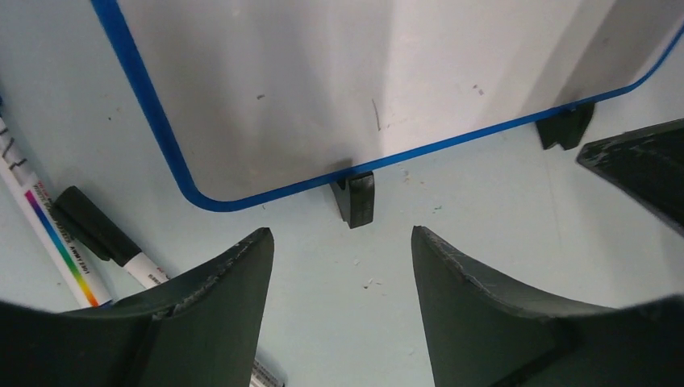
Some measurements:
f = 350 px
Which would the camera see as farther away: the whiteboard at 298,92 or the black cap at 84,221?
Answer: black cap
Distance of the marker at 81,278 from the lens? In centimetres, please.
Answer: 15.2
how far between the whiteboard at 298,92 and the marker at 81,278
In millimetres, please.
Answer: 127
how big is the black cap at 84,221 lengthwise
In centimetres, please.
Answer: 4.0
